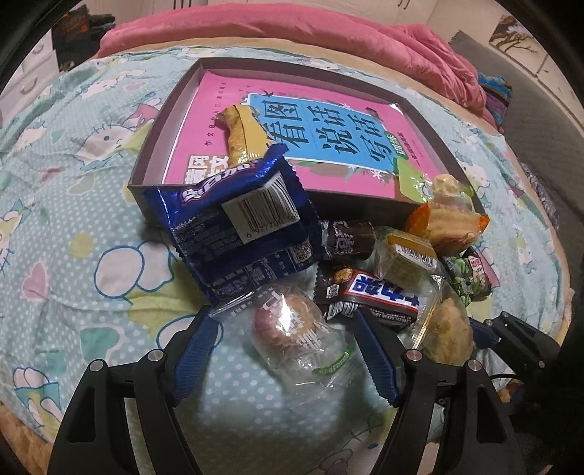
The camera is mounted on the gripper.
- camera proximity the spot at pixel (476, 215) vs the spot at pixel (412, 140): The spot at pixel (476, 215).
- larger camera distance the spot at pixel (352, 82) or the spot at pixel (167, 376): The spot at pixel (352, 82).
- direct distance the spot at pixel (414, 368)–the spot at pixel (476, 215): 16.2 centimeters.
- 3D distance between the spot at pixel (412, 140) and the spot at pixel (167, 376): 33.0 centimeters.
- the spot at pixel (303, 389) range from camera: 10.3 centimeters.
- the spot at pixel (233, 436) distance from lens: 8.6 centimeters.
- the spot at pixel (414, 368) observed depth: 6.3 centimeters.
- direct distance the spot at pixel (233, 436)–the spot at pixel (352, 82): 38.5 centimeters.
